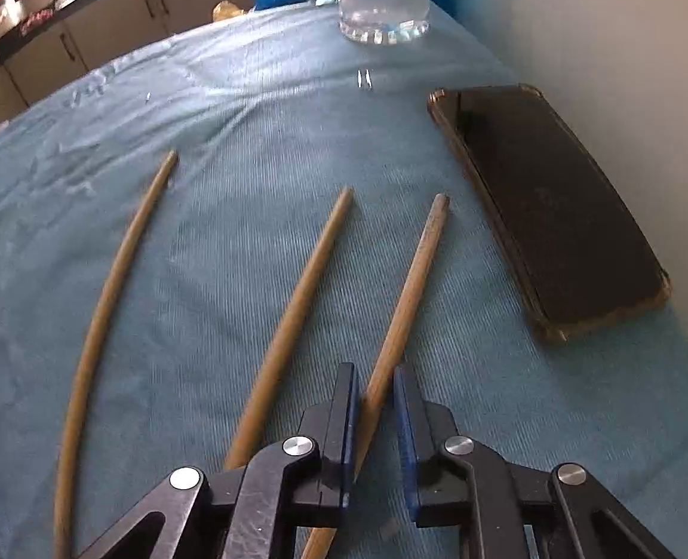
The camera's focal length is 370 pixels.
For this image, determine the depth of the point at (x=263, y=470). That's 7 centimeters.
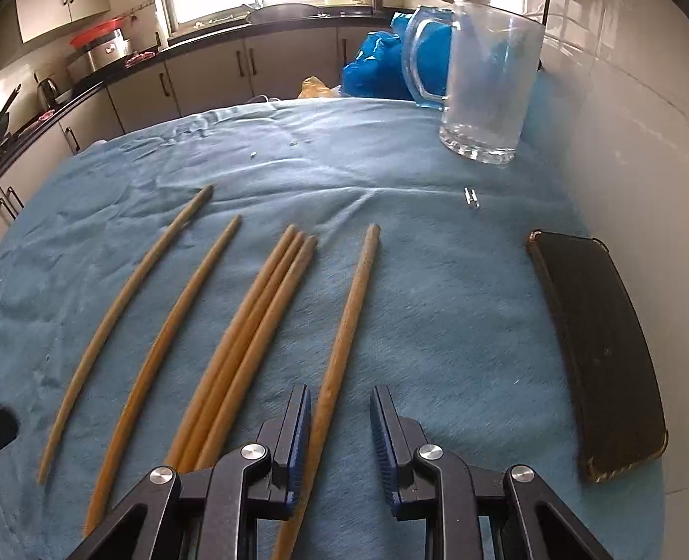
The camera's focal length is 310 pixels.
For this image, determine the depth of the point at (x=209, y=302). That's 16 centimeters.
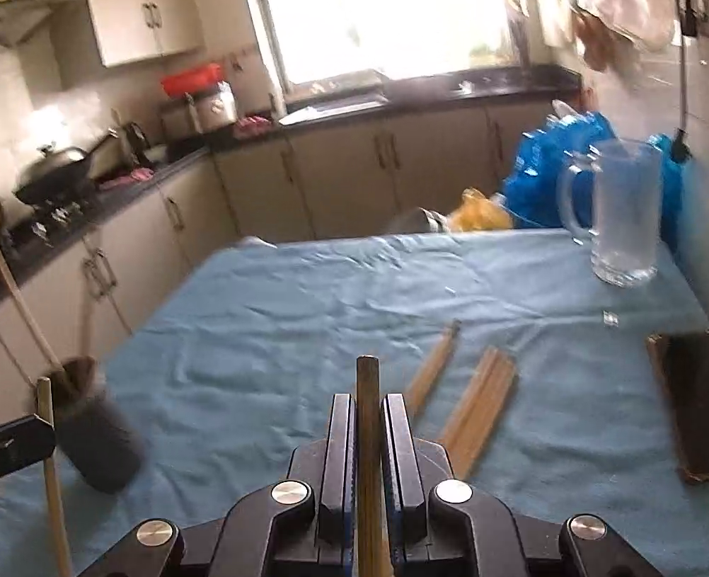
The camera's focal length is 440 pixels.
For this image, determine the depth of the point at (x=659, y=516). That's 21 centimeters.
